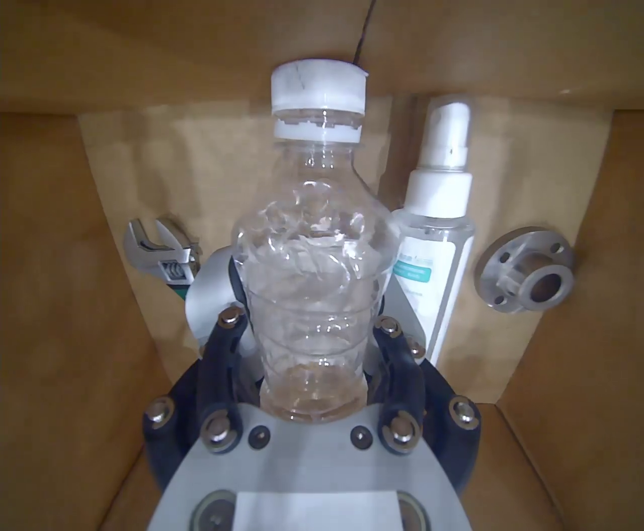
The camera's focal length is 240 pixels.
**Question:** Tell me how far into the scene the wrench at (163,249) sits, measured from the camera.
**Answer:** Estimated at 166 millimetres.

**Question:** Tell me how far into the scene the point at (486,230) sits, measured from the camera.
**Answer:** Estimated at 149 millimetres.

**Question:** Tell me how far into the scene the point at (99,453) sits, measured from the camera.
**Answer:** Estimated at 176 millimetres.

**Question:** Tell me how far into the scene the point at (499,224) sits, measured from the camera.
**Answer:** Estimated at 146 millimetres.

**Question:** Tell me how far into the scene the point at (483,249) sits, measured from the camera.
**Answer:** Estimated at 153 millimetres.

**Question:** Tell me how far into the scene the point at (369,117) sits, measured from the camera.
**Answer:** Estimated at 130 millimetres.

